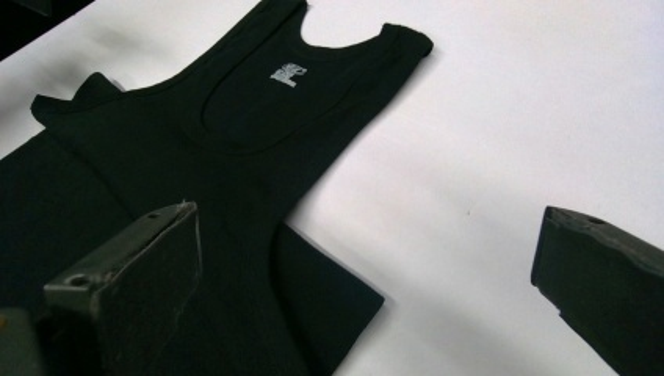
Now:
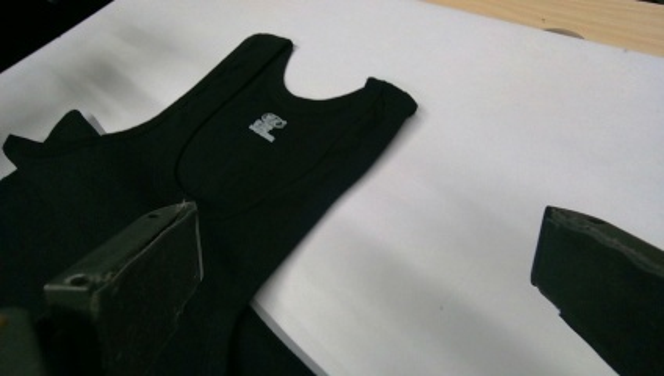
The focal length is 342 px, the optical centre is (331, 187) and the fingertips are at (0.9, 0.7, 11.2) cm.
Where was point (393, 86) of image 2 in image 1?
[409, 29]
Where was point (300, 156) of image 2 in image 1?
[322, 97]
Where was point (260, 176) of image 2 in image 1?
[285, 115]
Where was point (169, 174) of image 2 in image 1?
[196, 120]
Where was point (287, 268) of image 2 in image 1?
[318, 190]
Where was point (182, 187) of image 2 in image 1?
[208, 130]
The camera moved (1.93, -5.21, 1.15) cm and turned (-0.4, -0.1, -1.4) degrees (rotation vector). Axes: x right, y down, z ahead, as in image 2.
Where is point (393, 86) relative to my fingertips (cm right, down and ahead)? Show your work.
Same point in image 1: (409, 29)
Lens distortion: small
With the camera's turn undone = (409, 29) rotated by (0.4, 0.1, 1.4) degrees = (414, 28)
Disparity in y = 28 - 86 = -58 px
Pixels from centre = 28 - 187 = -159 px
Depth = (focal length * move down - pixels from centre * move ahead) / disparity = (342 * (-5.21) - (-159) * 1.15) / (-58) = (-1781.82 - (-182.85)) / (-58) = -1598.97 / (-58) = 27.6 cm
Right of the camera = (x - centre x) * depth / focal length = (393 - 331) * 27.6 / 342 = 5.0 cm
Down from the camera = (y - centre y) * depth / focal length = (86 - 187) * 27.6 / 342 = -8.2 cm
From the fingertips = (right, down, depth) - fingertips = (5.0, -8.2, 27.6) - (0.9, 0.7, 11.2) = (4.1, -8.9, 16.4) cm
Between the fingers? no
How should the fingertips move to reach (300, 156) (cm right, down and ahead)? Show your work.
Same point in image 1: (322, 97)
Lens distortion: small
With the camera's turn undone = (322, 97) rotated by (0.4, 0.1, 1.4) degrees = (325, 94)
Disparity in y = 94 - 156 = -62 px
Pixels from centre = 94 - 187 = -93 px
Depth = (focal length * move down - pixels from centre * move ahead) / disparity = (342 * (-5.21) - (-93) * 1.15) / (-62) = (-1781.82 - (-106.95)) / (-62) = -1674.87 / (-62) = 27.0 cm
Right of the camera = (x - centre x) * depth / focal length = (300 - 331) * 27.0 / 342 = -2.4 cm
Down from the camera = (y - centre y) * depth / focal length = (156 - 187) * 27.0 / 342 = -2.4 cm
From the fingertips = (right, down, depth) - fingertips = (-2.4, -2.4, 27.0) - (0.9, 0.7, 11.2) = (-3.3, -3.1, 15.8) cm
Between the fingers? no
